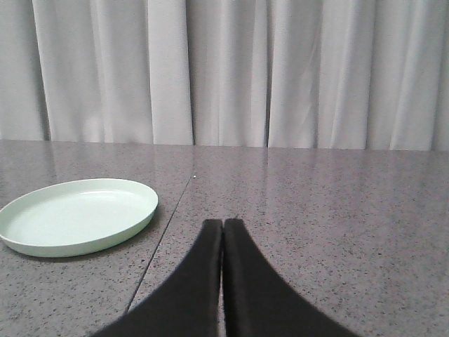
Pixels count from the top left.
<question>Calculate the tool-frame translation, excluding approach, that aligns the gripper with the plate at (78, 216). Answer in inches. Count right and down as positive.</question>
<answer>-7.3, 6.4</answer>
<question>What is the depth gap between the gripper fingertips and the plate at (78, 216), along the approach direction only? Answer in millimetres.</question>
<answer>292</answer>
